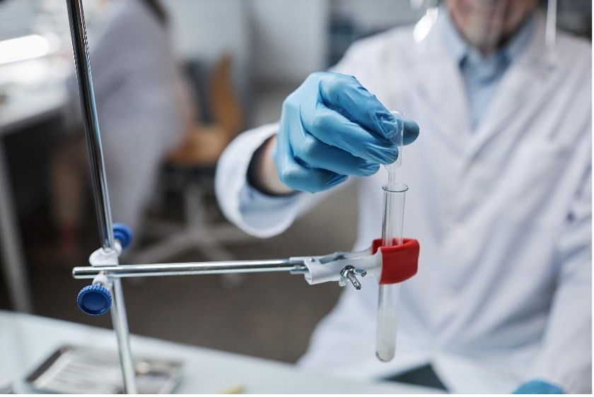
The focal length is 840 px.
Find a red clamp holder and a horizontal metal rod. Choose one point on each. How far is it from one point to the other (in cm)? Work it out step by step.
Red clamp holder: pixel (397, 260), depth ≈ 56.7 cm
Horizontal metal rod: pixel (191, 268), depth ≈ 56.6 cm
Gap across the image ≈ 14.0 cm
Depth gap = 56.7 − 56.6 = 0.1 cm
Total distance = √(gap across the image² + depth gap²) = √(14.0² + 0.1²) = 14.0 cm
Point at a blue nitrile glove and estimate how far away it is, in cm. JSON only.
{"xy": [334, 133], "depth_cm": 58.0}
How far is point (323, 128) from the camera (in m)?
0.59
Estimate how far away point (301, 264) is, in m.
0.57
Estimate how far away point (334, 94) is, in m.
0.59
